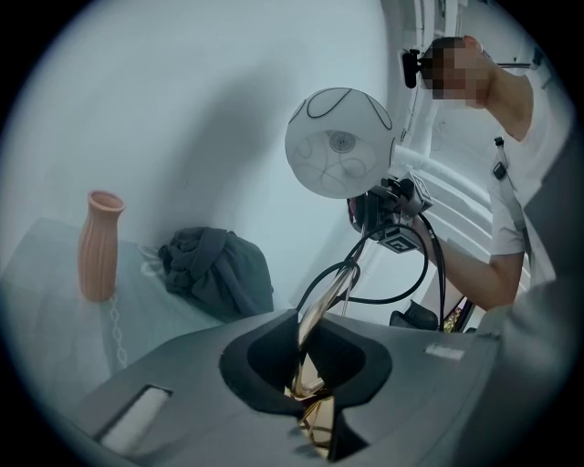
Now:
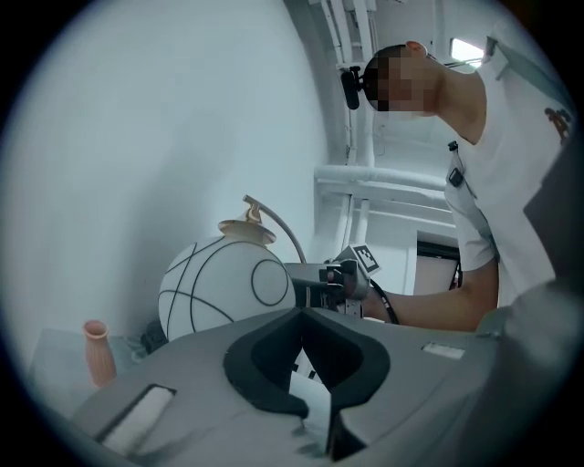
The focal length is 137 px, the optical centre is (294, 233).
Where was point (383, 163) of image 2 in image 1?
[437, 158]
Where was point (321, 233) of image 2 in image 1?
hidden
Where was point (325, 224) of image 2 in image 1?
hidden
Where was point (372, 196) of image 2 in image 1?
hidden
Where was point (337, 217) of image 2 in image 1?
hidden
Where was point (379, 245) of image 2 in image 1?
hidden
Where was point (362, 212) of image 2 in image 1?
hidden
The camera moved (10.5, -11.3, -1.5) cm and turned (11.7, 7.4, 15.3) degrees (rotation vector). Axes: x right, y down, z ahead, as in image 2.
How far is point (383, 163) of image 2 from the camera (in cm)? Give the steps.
Match in image 1: (437, 158)
Lens distortion: too large to triangulate
Estimated depth ~ 145.2 cm
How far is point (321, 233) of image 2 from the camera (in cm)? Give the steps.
Match in image 1: hidden, so can't triangulate
Estimated depth ~ 154.5 cm
